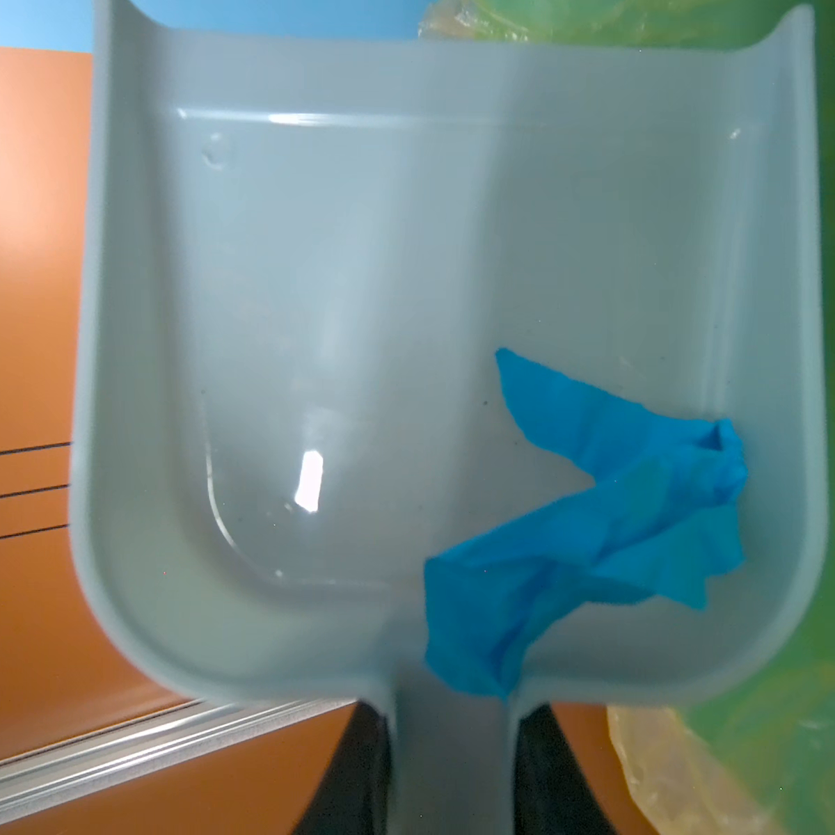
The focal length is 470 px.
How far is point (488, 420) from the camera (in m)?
0.10
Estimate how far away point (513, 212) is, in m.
0.10
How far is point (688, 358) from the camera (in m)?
0.10
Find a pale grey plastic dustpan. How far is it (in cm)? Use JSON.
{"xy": [307, 289], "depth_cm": 10.3}
